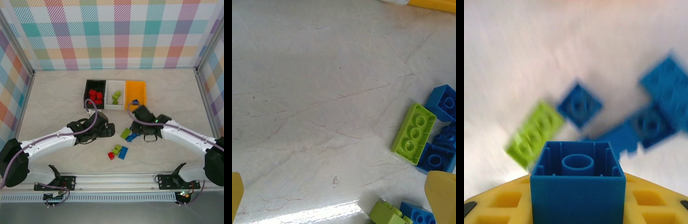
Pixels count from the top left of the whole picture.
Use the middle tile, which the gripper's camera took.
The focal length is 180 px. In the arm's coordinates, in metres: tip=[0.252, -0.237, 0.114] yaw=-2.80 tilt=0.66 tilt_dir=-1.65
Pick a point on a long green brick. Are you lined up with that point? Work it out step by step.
Long green brick: pixel (414, 133)
Going straight down, the gripper lands at: (304, 160)
Offset right in the image ≈ 0.124 m
Offset up in the image ≈ 0.026 m
Image right, in the arm's axes = (cos(yaw), sin(yaw)) = (cos(-2.80), sin(-2.80)) = (-0.942, -0.335)
Image up, in the arm's axes = (-sin(yaw), cos(yaw)) = (0.335, -0.942)
Move = offset right × image right + offset up × image up = 0.124 × (-0.942, -0.335) + 0.026 × (0.335, -0.942) = (-0.108, -0.066) m
Target = tip + move = (0.252, -0.237) + (-0.108, -0.066) = (0.144, -0.303) m
Distance to move = √((-0.108)² + (-0.066)²) = 0.127 m
Lined up (within 0.02 m)? 0.127 ≥ 0.02, so no
